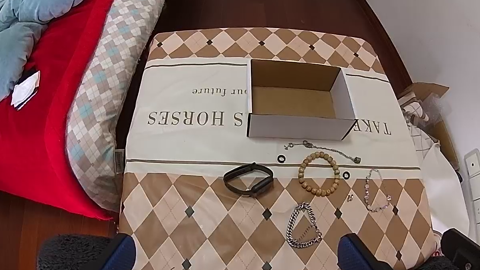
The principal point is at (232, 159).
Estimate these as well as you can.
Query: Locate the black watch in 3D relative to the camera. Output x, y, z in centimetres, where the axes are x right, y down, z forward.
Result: 4.4, 3.4, 37.7
